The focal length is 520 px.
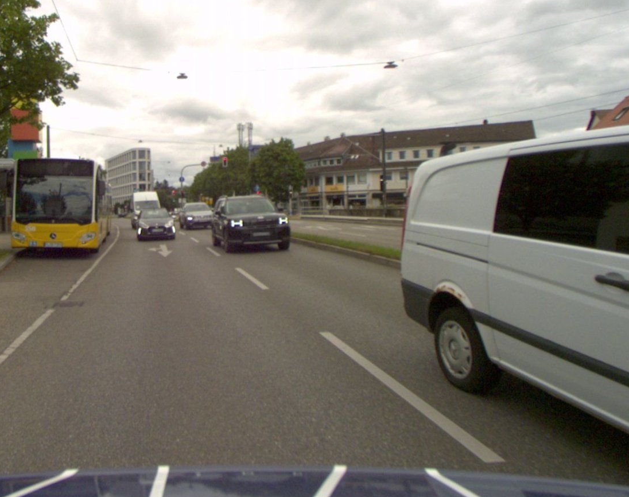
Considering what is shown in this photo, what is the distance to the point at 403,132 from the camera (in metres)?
83.9

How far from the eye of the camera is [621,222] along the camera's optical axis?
319 centimetres

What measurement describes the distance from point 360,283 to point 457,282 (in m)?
6.60

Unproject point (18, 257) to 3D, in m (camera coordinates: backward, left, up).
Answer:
(-13.87, 8.73, -0.38)

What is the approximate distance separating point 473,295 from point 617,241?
1.15 metres

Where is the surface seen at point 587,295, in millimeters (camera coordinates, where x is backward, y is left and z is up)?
(-3313, -1345, -231)

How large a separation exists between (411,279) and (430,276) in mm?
330

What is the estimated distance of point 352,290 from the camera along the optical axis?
33.4 feet

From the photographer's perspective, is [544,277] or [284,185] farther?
[284,185]

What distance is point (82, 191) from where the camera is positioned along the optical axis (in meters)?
15.5

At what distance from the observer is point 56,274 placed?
11.8 meters

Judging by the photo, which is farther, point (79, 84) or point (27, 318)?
point (79, 84)

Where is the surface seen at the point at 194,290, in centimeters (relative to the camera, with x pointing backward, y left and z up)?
(-1025, 243, -85)

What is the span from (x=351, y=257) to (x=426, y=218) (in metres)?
9.15

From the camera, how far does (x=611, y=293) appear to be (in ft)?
10.5

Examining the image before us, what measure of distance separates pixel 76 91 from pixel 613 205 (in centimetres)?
1331

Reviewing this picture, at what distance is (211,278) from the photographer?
1171 cm

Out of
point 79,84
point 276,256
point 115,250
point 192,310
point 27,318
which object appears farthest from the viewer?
point 115,250

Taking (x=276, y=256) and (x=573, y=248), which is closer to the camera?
(x=573, y=248)

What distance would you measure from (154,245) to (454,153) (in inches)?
2780

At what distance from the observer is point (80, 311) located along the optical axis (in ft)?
26.3

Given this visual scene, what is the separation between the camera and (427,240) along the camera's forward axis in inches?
192

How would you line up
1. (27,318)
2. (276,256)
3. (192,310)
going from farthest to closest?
(276,256) → (192,310) → (27,318)
